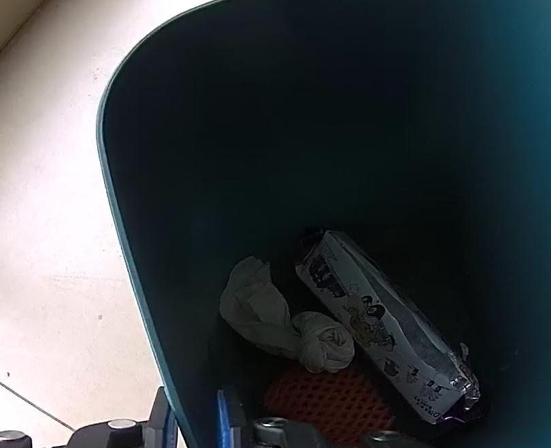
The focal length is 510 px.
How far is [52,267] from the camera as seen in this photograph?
1.480 feet

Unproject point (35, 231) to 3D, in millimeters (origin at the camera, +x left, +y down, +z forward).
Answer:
(233, 4, 470)

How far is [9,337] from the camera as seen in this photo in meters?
0.42

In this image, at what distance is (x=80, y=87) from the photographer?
563 mm

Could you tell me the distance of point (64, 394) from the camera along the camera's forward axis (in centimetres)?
39.2

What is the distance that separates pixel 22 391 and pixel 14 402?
0.039 feet

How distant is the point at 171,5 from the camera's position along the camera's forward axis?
0.63m

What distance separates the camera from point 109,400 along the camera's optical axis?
0.39 m

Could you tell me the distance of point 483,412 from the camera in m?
0.35

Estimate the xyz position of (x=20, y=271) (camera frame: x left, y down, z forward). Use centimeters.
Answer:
(24.0, 4.2, 44.9)

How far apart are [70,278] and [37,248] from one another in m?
0.05

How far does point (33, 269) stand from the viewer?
1.478ft

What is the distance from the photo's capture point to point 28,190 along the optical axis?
0.49 m

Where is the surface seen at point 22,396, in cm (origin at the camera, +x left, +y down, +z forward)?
(21.5, 14.6, 39.0)
